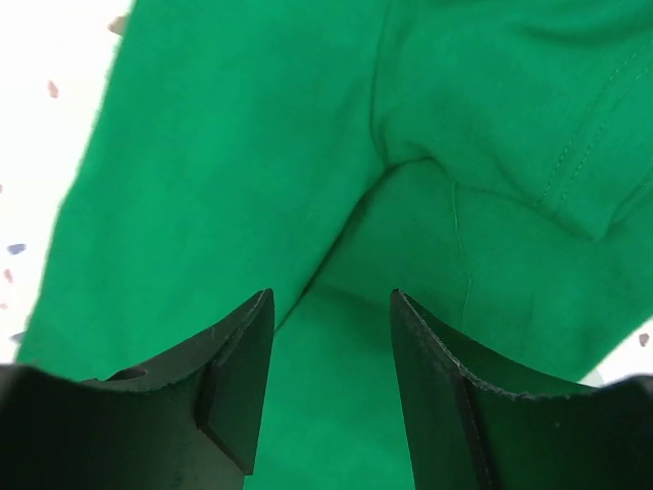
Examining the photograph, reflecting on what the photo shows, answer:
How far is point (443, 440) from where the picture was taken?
3.06 inches

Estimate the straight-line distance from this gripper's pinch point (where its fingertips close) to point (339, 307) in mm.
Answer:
23

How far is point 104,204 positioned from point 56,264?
5.0 cm

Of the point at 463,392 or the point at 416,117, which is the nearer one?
the point at 463,392

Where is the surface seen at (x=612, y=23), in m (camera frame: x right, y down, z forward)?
(0.084, -0.069, 0.120)

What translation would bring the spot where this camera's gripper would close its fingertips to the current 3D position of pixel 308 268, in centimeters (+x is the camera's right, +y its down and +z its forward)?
(-0.9, -1.1, 1.9)

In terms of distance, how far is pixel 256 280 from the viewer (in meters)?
0.176

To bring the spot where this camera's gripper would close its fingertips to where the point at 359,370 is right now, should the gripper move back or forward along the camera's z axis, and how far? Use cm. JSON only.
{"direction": "forward", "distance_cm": 2.4}

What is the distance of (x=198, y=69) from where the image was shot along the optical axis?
16.4cm

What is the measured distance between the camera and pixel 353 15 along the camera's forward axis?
0.142 m

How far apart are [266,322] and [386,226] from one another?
0.059 meters

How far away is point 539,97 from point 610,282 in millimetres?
69

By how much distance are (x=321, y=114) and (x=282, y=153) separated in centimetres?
2.2

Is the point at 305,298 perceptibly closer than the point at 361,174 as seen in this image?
No

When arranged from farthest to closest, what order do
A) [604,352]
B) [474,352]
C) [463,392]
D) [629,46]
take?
1. [604,352]
2. [629,46]
3. [474,352]
4. [463,392]

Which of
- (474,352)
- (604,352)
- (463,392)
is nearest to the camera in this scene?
(463,392)

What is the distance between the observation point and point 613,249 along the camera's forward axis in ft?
0.446

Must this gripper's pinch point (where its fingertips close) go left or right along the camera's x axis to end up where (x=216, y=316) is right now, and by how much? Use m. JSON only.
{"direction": "left", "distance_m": 0.054}

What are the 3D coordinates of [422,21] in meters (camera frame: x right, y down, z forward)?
(0.030, -0.078, 0.136)

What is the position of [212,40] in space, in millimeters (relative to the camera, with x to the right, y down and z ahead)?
(-48, -84, 158)

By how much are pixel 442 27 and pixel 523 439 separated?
130 mm

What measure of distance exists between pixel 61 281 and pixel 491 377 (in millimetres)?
224

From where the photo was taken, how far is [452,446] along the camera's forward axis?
7.1 centimetres

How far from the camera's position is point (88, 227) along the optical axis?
7.78 inches

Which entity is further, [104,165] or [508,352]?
[104,165]

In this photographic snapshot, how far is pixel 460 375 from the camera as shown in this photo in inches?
2.84

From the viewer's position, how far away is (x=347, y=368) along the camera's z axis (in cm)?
17.5
